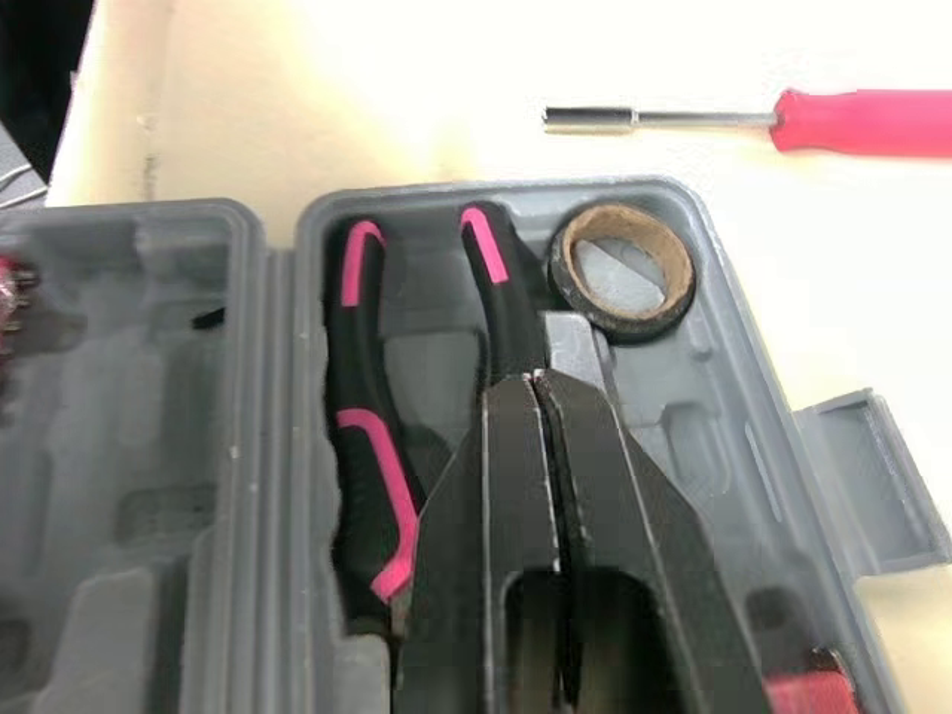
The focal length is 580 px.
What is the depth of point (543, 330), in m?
0.153
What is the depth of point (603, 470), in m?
0.065
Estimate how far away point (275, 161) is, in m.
0.199
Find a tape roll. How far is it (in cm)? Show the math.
Position in the image: (603, 222)
Opposite edges: (573, 219), (676, 322)
Apparent span = sqrt((676 - 573)^2 + (322 - 219)^2) = 146 px
True span: about 4.2 cm
Depth = focal length * true span / apparent span = 580 * 4.2 / 146 = 16.7 cm
